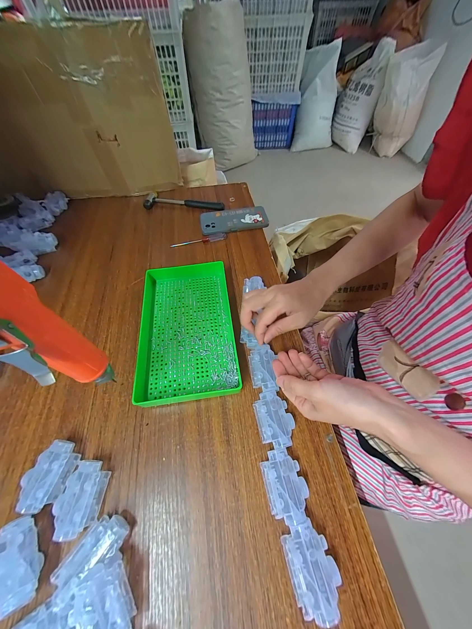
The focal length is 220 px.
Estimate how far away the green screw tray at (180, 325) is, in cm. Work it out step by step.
Edge pixels: (186, 265), (186, 401)
True size across the view ≈ 23.2 cm
Size in the image = 401 - 265 = 136 px
Distance = focal length × true size / size in the image = 220 × 23.2 / 136 = 37.5 cm
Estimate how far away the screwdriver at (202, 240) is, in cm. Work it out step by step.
Edge pixels: (170, 247), (226, 235)
True size across the view ≈ 13.5 cm
Size in the image = √((226 - 170)² + (247 - 235)²) = 57 px
Distance = focal length × true size / size in the image = 220 × 13.5 / 57 = 52.1 cm
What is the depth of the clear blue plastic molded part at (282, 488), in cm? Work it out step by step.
Edge pixels: (277, 449), (296, 524)
True size across the view ≈ 9.2 cm
Size in the image = √((296 - 277)² + (524 - 449)²) = 77 px
Distance = focal length × true size / size in the image = 220 × 9.2 / 77 = 26.3 cm
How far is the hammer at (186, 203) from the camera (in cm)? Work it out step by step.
Edge pixels: (143, 203), (223, 203)
True size across the view ≈ 21.3 cm
Size in the image = 223 - 143 = 80 px
Distance = focal length × true size / size in the image = 220 × 21.3 / 80 = 58.6 cm
